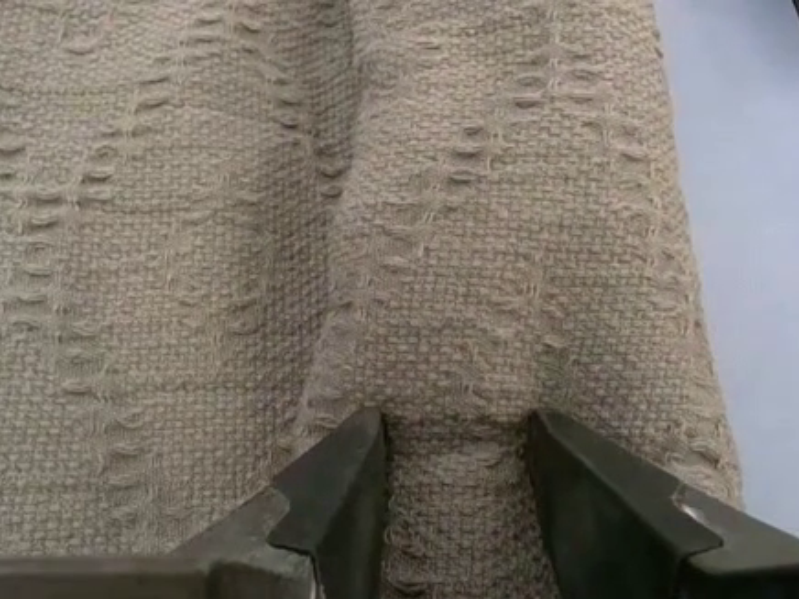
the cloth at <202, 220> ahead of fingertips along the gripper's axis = 1.4 in
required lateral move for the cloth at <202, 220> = Left
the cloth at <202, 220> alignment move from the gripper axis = Left: 2.2 in, up: 1.4 in
